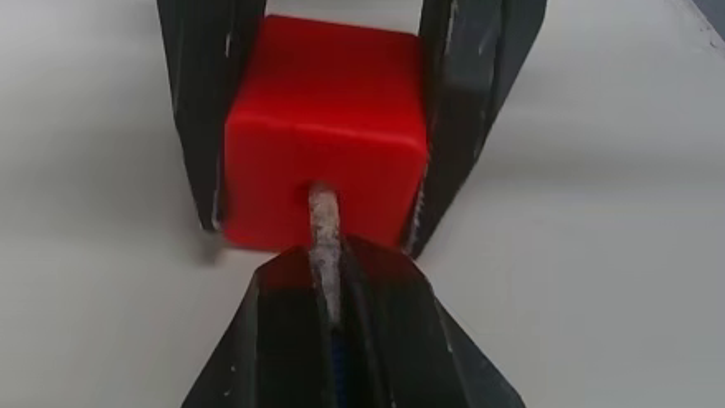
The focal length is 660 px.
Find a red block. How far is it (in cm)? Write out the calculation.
Position in the image: (327, 111)
Endpoints: (225, 133), (425, 133)
Size in pixels = 425 − 225 = 200 px
True size ≈ 2.9 cm
Distance = focal length × true size ÷ size in pixels = 660 × 2.9 ÷ 200 = 9.6 cm
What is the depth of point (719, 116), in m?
0.135
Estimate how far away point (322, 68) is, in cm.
10.5
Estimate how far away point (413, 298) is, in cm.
7.9
